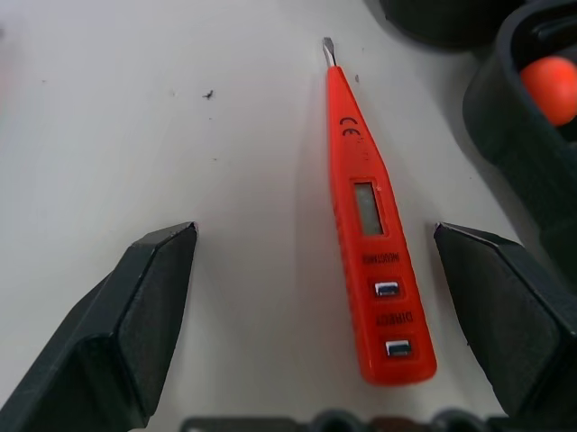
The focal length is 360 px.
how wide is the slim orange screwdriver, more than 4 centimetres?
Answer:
No.
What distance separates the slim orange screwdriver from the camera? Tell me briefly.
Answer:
Estimated at 7.9 centimetres.
